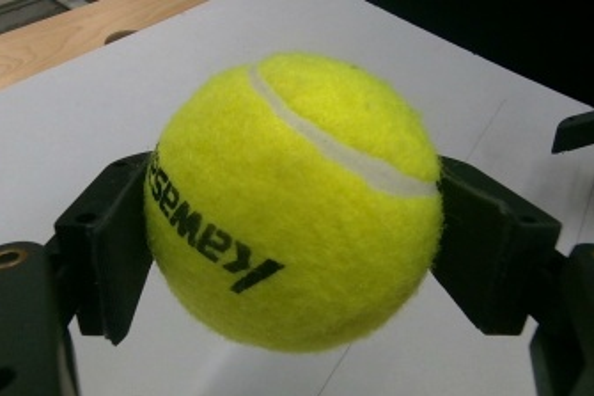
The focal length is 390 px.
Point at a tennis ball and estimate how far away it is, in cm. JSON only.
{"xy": [293, 199], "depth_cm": 7.0}
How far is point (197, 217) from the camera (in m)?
0.078
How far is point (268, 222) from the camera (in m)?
0.071
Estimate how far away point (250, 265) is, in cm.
7.5
